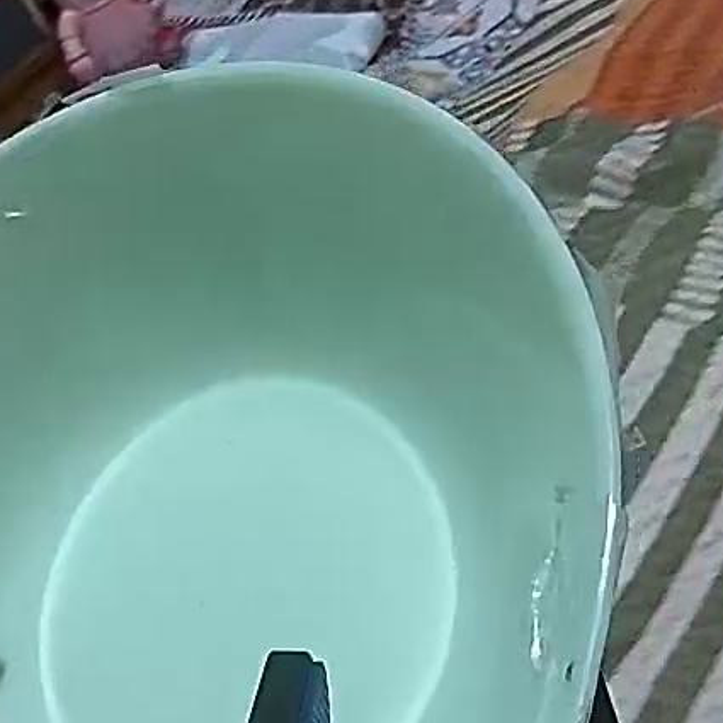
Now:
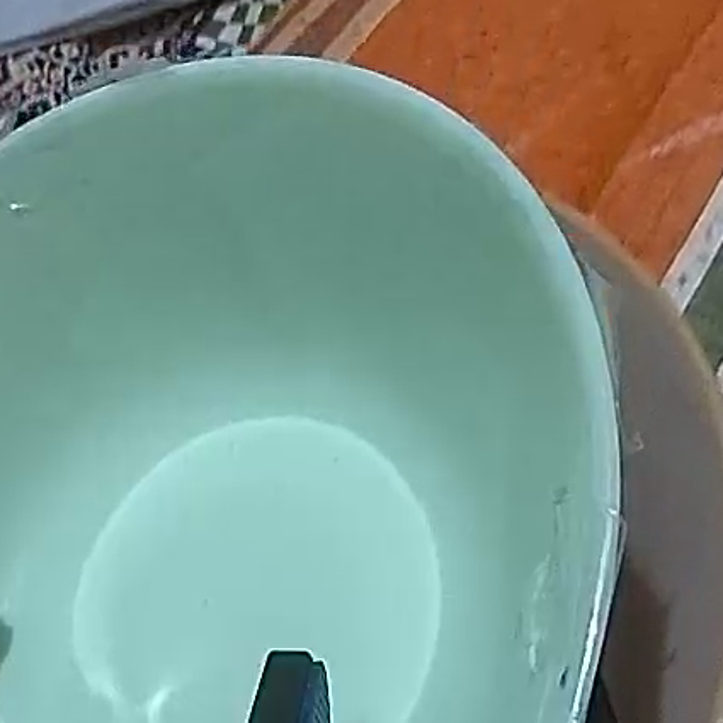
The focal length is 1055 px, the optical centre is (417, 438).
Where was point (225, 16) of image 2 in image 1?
hidden
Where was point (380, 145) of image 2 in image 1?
moved
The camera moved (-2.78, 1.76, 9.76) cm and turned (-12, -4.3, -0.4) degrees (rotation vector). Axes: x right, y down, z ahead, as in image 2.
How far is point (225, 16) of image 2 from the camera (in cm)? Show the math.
Match in image 1: hidden, so can't triangulate
Depth by eye ≈ 61.9 cm
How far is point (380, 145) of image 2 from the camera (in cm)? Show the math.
Match in image 1: it moved, so can't triangulate
Depth by eye ≈ 13.4 cm
